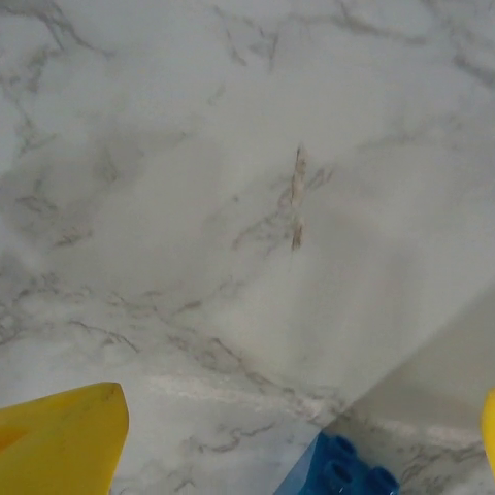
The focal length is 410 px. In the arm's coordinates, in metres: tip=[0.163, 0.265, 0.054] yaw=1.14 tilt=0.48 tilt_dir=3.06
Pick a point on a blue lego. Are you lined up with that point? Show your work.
Blue lego: at (330, 468)
Going straight down, the gripper lands at: (328, 361)
Gap right in the image ≈ 0.004 m
Gap up in the image ≈ -0.025 m
Image right, in the arm's axes = (cos(yaw), sin(yaw)) = (cos(1.14), sin(1.14)) = (0.418, 0.909)
Image up, in the arm's axes = (-sin(yaw), cos(yaw)) = (-0.909, 0.418)
Move = gap right · image right + gap up · image up = 0.004 · (0.418, 0.909) + (-0.025) · (-0.909, 0.418) = (0.024, -0.007) m
Target = tip + move = (0.163, 0.265) + (0.024, -0.007) = (0.187, 0.258) m
Distance to move = √(0.024² + (-0.007)²) = 0.025 m
Lined up (within 0.02 m)? 0.025 ≥ 0.02, so no
